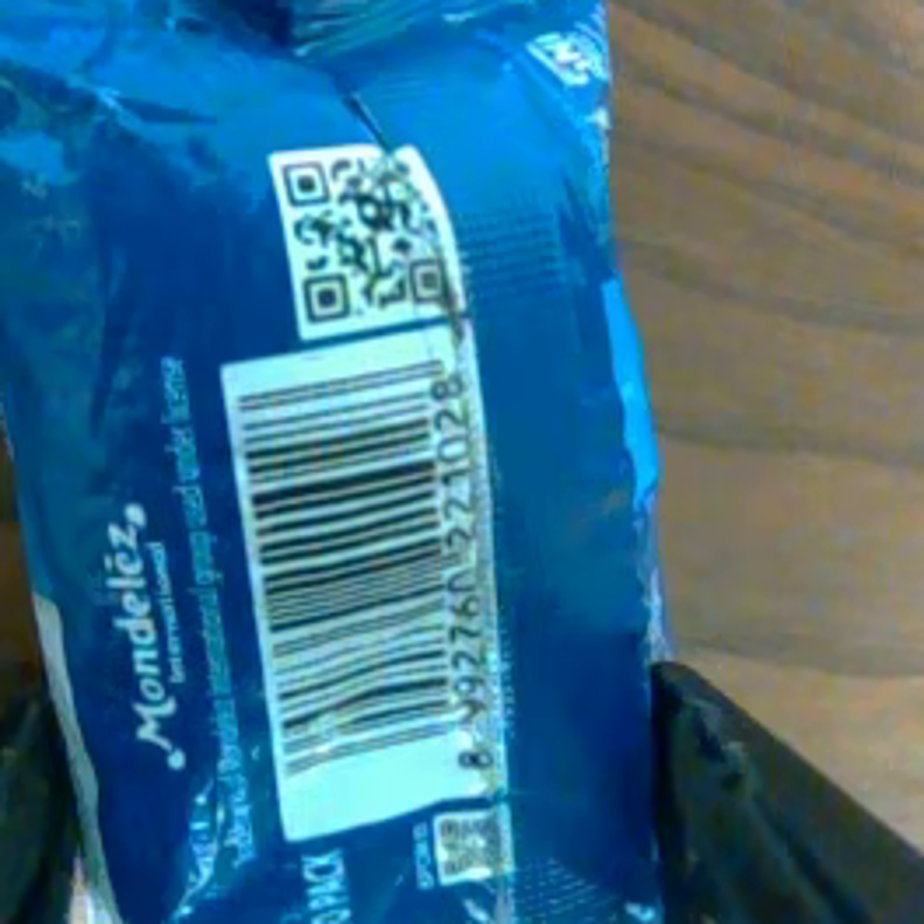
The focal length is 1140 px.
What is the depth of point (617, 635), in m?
0.083
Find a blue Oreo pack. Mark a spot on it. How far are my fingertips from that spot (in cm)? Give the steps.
Where the fingertips would meet: pixel (316, 780), depth ~ 9.5 cm
Blue Oreo pack: pixel (271, 120), depth ~ 7.0 cm
Forward = object depth - fingertip depth = 7.0 - 9.5 = -2.5 cm
Right of the fingertips ~ -0.3 cm
Down from the fingertips ~ -5.0 cm
Total distance = sqrt(forward**2 + right**2 + down**2) = sqrt((-2.5)**2 + (-0.3)**2 + (-5.0)**2) = 5.6 cm
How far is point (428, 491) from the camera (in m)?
0.075
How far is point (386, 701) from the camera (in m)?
0.076
